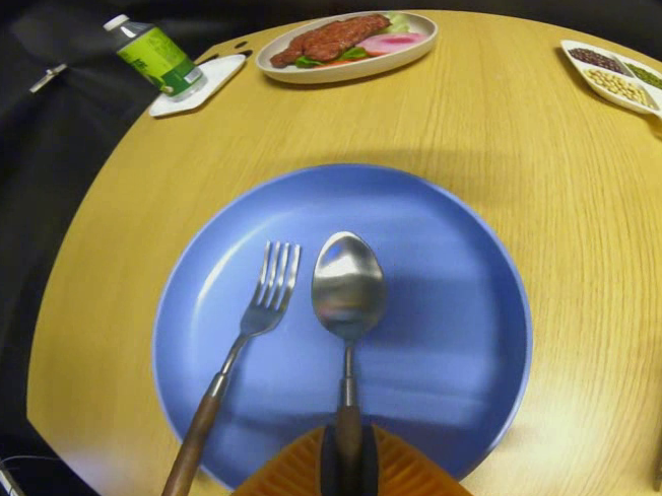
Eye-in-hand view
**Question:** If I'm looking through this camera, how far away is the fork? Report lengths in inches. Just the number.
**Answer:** 6.6

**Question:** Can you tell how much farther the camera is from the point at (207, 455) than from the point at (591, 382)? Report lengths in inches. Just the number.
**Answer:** 0.9

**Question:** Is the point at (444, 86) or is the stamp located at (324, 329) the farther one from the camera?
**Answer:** Stamp not visible.

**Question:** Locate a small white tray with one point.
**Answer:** (214, 82)

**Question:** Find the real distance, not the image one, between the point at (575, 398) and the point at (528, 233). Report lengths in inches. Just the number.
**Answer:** 4.2

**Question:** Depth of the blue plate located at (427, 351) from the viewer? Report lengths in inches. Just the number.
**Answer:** 5.7

